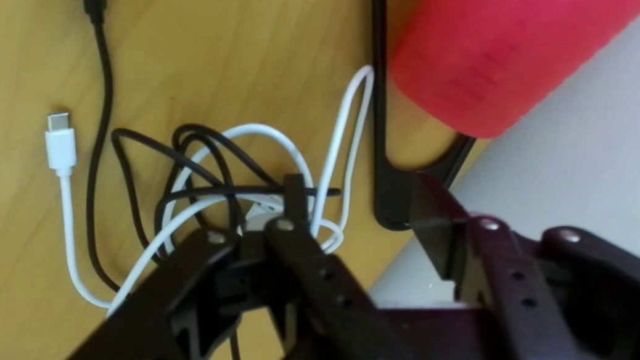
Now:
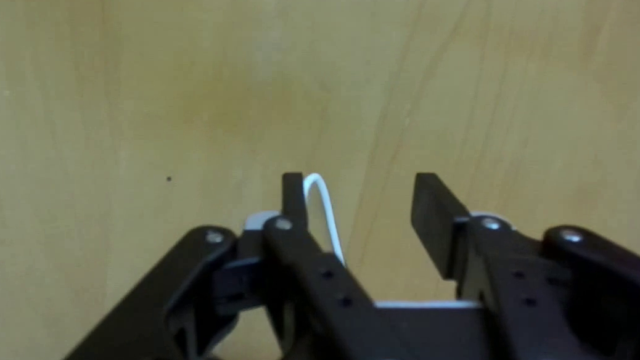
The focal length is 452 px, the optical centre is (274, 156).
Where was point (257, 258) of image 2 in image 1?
on the gripper
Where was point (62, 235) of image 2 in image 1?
out of view
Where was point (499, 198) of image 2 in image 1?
hidden
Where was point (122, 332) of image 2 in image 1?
on the gripper
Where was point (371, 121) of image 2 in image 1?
[3, 194]
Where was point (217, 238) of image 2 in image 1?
on the gripper
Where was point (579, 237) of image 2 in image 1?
on the gripper
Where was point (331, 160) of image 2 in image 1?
out of view
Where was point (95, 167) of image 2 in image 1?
out of view
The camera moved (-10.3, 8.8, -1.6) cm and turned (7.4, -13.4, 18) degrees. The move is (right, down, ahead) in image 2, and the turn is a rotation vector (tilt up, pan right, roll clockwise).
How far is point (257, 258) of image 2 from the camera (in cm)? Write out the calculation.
Match in image 1: it moves with the camera, so can't triangulate
Estimated depth ≈ 11.8 cm
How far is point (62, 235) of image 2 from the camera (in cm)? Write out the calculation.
Match in image 1: out of view, so can't triangulate
Estimated depth ≈ 20.9 cm
